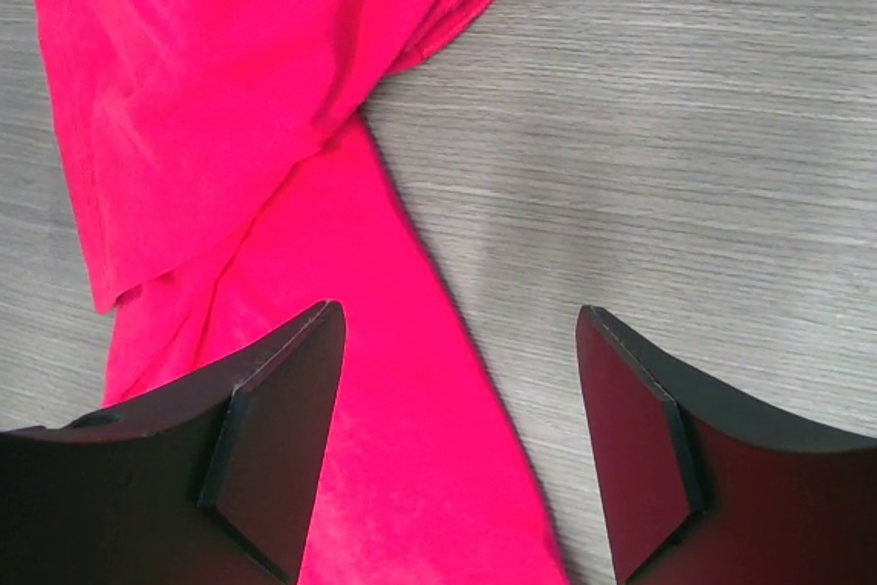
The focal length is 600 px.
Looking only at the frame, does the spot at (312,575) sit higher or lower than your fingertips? lower
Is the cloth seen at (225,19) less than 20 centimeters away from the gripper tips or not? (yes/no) yes
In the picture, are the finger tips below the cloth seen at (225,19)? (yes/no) yes
